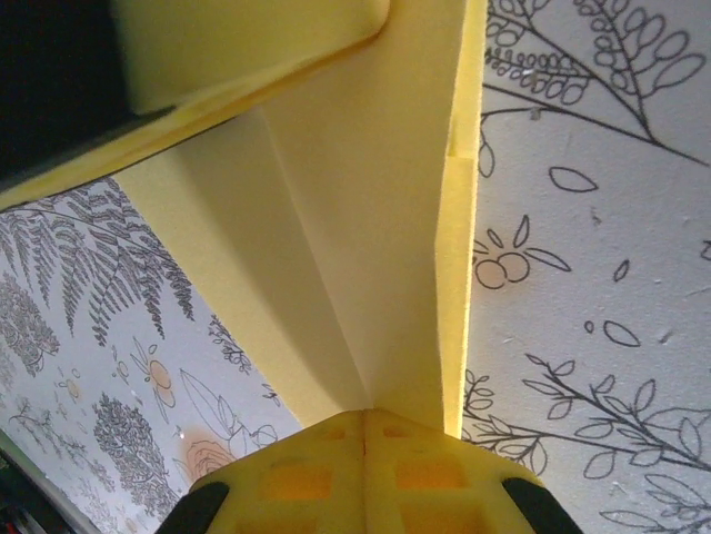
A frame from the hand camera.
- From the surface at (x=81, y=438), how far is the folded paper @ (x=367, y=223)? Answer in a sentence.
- I'd say 8.3 inches.
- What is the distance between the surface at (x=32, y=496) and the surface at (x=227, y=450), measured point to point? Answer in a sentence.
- That's roughly 9.8 inches.
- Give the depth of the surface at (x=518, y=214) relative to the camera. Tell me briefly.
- Roughly 2.6 inches.
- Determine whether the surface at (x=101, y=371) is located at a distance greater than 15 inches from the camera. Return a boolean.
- false
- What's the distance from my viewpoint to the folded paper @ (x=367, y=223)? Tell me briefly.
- About 2.9 inches.
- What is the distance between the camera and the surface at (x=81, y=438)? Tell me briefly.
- Around 8.2 inches.
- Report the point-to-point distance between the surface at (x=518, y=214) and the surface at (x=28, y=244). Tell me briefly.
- Roughly 7.4 inches.
